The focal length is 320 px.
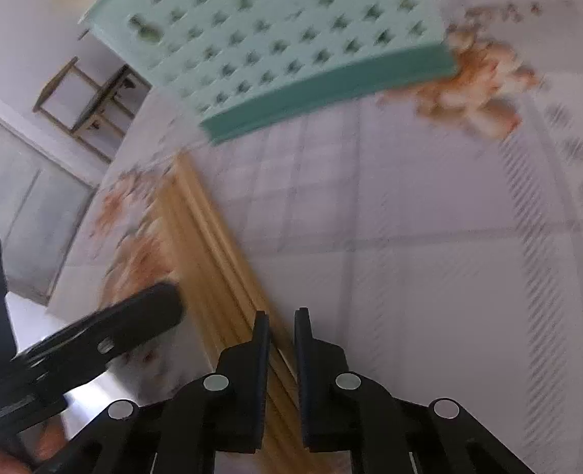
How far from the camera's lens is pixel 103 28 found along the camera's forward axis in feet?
0.454

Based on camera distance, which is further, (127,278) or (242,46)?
(127,278)

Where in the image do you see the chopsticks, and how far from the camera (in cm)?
[221, 267], 17.7 cm

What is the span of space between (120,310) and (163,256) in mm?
94

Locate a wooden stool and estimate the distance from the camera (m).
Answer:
(97, 108), 1.203 m

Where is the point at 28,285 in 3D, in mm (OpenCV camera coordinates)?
(-1635, 287, 1445)

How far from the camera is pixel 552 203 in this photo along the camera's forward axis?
110 millimetres

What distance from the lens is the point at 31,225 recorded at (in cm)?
145.9

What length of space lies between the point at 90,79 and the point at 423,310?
207.1 centimetres

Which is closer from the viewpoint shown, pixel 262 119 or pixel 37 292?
pixel 262 119

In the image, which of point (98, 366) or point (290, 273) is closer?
point (98, 366)

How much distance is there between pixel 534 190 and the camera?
0.117m

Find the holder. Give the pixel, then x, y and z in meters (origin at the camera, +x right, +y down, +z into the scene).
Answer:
(277, 16), at (-0.007, -0.118, 0.139)

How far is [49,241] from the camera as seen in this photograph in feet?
5.159

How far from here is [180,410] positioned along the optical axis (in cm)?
6.8

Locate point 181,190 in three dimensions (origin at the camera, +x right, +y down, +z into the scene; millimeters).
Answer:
(-85, -36, 235)

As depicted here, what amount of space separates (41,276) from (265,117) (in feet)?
6.757

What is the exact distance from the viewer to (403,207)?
15.1 cm

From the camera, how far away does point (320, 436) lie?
0.221ft

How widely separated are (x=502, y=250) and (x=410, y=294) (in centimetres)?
4.7
